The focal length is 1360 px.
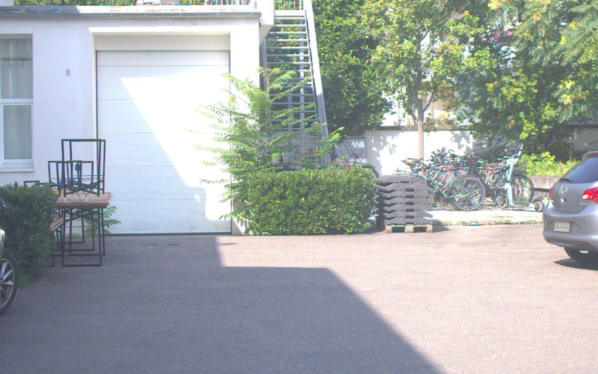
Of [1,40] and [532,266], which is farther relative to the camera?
[1,40]

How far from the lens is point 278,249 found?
20162 millimetres

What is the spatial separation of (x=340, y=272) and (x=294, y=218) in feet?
20.3

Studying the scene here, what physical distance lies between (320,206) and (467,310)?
9884mm

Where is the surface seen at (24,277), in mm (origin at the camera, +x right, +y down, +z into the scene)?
(-2396, 786, 11937)

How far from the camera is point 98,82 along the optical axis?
2423 cm

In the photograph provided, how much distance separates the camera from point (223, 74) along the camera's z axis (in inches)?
987

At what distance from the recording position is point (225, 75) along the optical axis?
82.3ft

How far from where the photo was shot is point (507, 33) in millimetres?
34659

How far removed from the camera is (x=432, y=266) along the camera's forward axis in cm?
1726

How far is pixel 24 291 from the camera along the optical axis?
1192 cm

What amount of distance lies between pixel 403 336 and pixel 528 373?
181 centimetres

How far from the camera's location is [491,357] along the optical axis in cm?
982

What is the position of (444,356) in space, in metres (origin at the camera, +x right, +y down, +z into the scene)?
(1.07, 1.24, 10.00)

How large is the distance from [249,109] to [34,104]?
153 inches

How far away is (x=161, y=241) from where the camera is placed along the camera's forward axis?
21.7 m

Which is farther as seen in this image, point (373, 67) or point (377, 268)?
point (373, 67)

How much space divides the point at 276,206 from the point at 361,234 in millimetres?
1517

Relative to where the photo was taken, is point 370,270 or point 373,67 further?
point 373,67

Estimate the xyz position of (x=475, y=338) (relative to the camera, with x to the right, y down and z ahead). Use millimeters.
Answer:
(1418, 1211, 10923)

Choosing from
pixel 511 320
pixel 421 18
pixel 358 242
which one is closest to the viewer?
pixel 511 320

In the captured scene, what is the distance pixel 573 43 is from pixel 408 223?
9.39 meters

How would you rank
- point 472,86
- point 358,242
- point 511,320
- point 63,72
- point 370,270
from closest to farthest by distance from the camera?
1. point 511,320
2. point 370,270
3. point 358,242
4. point 63,72
5. point 472,86
